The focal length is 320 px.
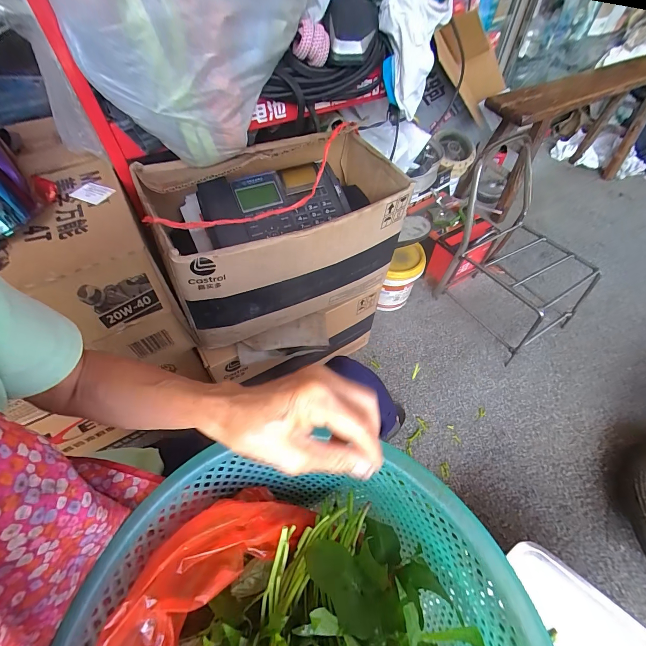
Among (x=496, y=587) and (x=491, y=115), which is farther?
(x=491, y=115)

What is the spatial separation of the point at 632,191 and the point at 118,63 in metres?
1.753

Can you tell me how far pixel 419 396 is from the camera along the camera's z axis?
803 millimetres

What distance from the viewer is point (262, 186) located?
54.7cm

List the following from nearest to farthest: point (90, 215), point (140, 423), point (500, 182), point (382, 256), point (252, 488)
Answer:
point (140, 423) → point (252, 488) → point (90, 215) → point (382, 256) → point (500, 182)

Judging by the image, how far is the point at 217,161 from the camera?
20.01 inches

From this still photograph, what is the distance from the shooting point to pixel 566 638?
0.451m

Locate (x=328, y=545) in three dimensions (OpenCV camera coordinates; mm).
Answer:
(5, 198, 286)

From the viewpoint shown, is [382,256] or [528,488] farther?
[528,488]

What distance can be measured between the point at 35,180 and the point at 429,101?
0.992 meters

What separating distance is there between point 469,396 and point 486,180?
3.029ft

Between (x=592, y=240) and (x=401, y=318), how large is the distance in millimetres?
792

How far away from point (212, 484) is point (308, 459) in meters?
0.156

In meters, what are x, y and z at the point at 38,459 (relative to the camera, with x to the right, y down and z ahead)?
(-0.185, 0.089, 0.209)

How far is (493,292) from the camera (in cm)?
100.5

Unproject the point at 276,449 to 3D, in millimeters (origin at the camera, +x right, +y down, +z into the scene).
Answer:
(-33, 89, 224)

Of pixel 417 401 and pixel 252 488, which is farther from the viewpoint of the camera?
pixel 417 401

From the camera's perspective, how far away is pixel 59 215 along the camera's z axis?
0.456 m

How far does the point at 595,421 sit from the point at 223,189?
0.946 metres

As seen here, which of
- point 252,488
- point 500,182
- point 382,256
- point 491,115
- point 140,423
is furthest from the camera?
point 500,182

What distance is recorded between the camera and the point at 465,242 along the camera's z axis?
31.67 inches

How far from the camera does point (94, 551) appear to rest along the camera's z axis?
26.4cm

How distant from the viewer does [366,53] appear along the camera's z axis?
52.7 centimetres
